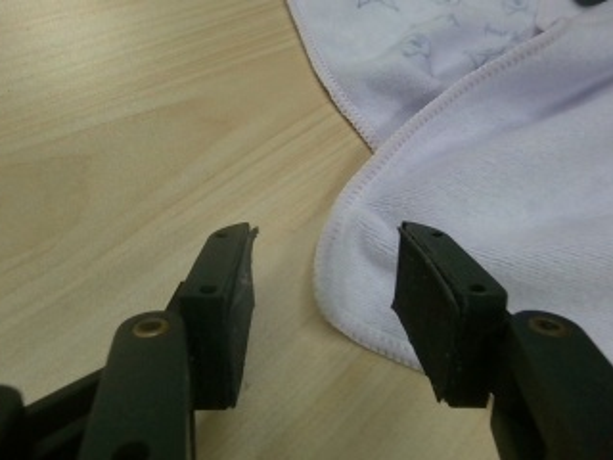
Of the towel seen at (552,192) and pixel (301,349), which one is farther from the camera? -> The towel seen at (552,192).
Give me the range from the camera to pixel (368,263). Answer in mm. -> 141 mm.
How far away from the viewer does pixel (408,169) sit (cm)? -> 16.5 cm.
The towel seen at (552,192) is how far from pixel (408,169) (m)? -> 0.062 m.
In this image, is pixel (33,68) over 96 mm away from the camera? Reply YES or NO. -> YES.
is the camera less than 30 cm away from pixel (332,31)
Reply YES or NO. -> YES.
